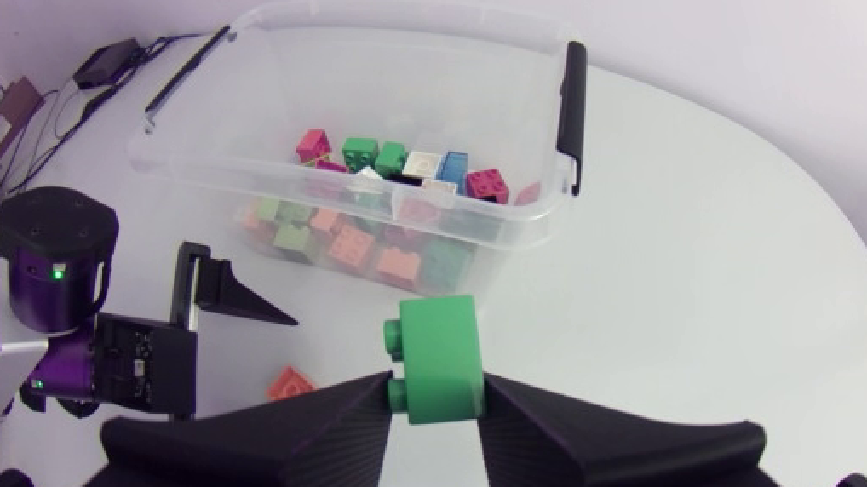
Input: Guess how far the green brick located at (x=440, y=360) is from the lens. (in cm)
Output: Depth: 10.0 cm.
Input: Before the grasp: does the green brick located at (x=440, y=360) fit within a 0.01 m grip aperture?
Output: No
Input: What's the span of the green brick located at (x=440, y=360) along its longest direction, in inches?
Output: About 1.3 in, I think.
